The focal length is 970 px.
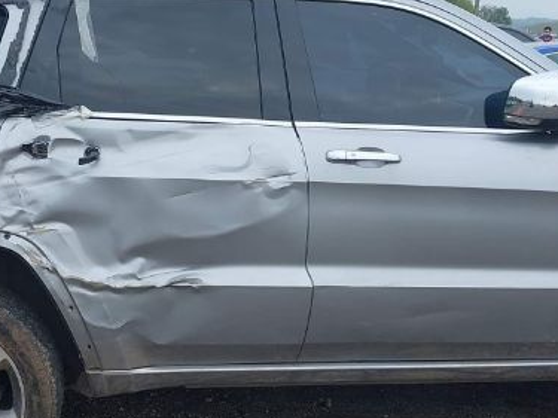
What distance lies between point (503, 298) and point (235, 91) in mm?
1222

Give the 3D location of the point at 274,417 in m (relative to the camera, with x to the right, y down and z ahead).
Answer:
(-0.02, 0.92, 4.27)

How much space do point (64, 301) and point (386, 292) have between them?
3.69 feet

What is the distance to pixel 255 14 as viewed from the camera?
11.6 feet

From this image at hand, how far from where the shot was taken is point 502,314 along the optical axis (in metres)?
3.57

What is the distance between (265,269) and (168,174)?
1.56 feet

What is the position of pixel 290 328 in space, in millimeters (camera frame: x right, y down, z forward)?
(41, 422, 3437)

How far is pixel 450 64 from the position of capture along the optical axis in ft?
11.9

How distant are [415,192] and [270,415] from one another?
4.57ft

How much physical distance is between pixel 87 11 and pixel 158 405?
1860 mm

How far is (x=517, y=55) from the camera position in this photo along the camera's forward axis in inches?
145

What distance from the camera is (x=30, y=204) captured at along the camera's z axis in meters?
3.19

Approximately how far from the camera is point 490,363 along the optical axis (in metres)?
3.68

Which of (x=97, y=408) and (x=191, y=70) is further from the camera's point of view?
(x=97, y=408)

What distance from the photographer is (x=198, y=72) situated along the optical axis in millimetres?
3432

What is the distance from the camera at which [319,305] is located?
11.2 ft

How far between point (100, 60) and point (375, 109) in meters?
1.00

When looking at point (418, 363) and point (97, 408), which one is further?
point (97, 408)

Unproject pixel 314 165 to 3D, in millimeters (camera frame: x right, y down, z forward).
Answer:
(122, -150, 3363)

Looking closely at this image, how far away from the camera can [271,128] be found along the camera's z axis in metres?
3.40
